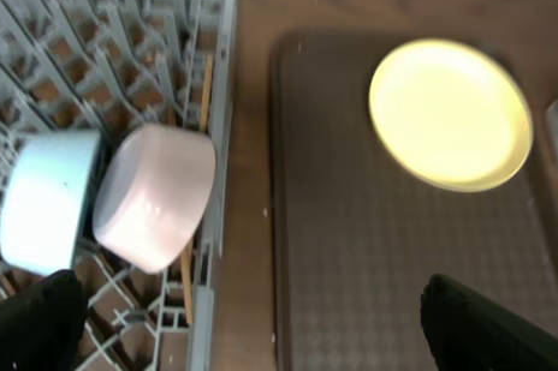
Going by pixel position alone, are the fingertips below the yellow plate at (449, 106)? Yes
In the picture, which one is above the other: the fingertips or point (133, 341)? The fingertips
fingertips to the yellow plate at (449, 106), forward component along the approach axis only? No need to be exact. About 0.36 m
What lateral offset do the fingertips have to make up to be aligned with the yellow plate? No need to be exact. Right 0.23 m
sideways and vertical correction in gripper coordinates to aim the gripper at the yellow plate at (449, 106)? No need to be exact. Right 0.23 m, down 0.08 m
